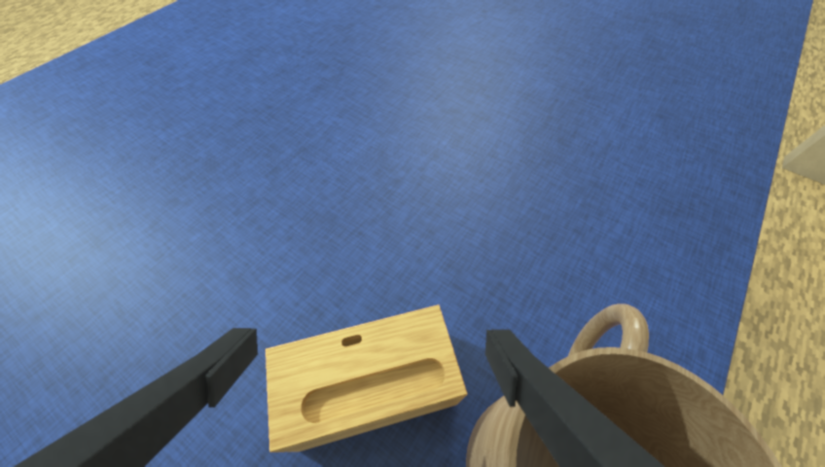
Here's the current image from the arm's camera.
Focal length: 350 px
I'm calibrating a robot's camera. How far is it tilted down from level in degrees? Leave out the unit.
58
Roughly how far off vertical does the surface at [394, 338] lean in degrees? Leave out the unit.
90
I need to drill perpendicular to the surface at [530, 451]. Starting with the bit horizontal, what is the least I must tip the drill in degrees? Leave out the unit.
90
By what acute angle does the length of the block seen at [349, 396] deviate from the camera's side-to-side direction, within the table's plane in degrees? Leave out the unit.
15
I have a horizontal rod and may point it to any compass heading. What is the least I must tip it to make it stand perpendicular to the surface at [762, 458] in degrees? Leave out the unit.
1
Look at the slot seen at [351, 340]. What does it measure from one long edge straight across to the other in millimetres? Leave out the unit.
5
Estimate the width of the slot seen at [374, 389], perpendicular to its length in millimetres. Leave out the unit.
16
